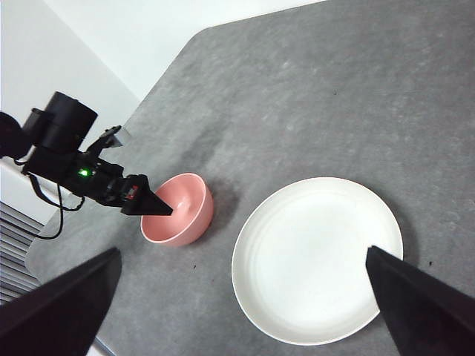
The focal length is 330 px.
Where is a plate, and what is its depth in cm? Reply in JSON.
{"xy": [300, 281], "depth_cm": 38.8}
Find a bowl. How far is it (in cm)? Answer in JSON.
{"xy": [185, 192], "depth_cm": 55.9}
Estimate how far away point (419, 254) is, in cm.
34.6
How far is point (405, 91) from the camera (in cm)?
48.0
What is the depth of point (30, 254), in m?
0.74
